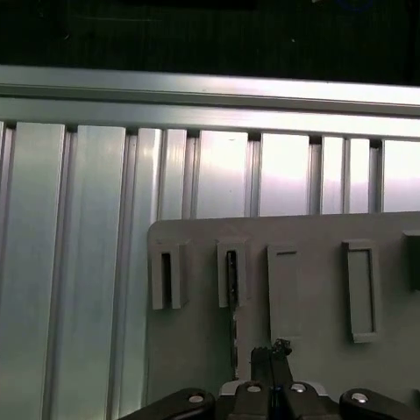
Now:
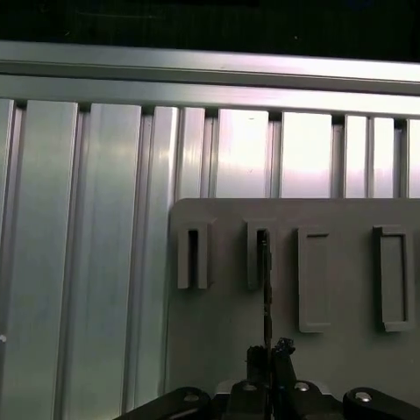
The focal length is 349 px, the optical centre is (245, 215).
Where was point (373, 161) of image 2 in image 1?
[349, 178]
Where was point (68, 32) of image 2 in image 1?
[67, 36]
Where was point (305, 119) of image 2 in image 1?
[283, 140]
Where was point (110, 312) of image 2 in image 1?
[95, 325]
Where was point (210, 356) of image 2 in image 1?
[190, 367]
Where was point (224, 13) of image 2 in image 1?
[222, 17]
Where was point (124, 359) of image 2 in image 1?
[109, 370]
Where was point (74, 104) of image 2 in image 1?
[62, 126]
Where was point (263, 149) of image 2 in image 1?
[242, 168]
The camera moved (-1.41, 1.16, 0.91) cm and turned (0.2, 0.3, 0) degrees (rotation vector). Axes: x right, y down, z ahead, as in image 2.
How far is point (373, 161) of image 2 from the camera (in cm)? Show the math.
Match in image 1: (349, 178)
Lens distortion: small
Without the rotation = (349, 178) rotated by (-0.2, -0.3, 0) degrees = (347, 179)
Parallax in x = 347 − 373 = -26 px
Pixels from centre = 347 − 245 = 102 px
Depth = (focal length × move right − pixels from centre × move ahead) ÷ parallax = (349 × (-1.41) − 102 × 0.91) ÷ (-26) = (-492.09 − 92.82) ÷ (-26) = -584.91 ÷ (-26) = 22.5 cm
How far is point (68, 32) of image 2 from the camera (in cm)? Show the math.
Match in image 1: (67, 36)
Lens distortion: small
Without the rotation = (67, 36) rotated by (-0.2, -0.3, 0) degrees = (65, 37)
Parallax in y = 37 − 32 = 5 px, too small to triangulate
Depth by eye ≈ 100.8 cm
